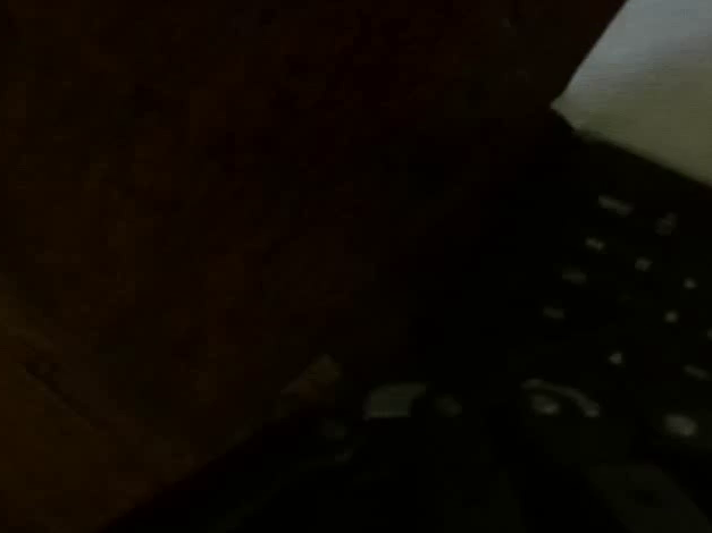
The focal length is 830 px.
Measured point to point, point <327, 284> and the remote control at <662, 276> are 2.8 inches apart.
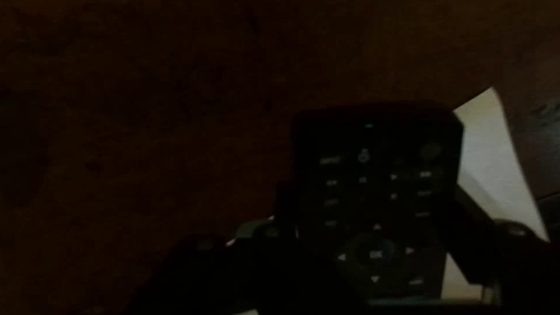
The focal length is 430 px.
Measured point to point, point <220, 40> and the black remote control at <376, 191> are 5.9 inches apart.
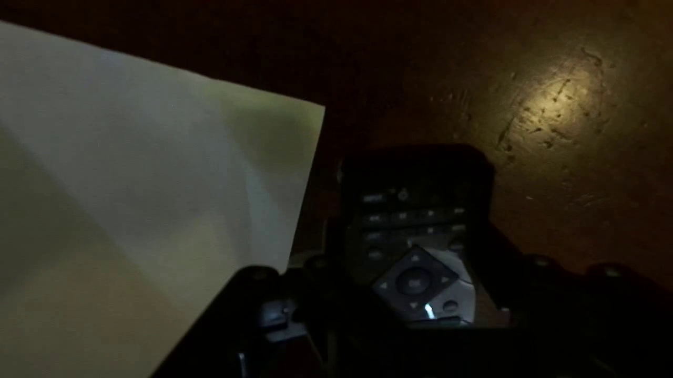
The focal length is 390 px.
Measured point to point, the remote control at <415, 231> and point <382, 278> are 0.9 inches apart.
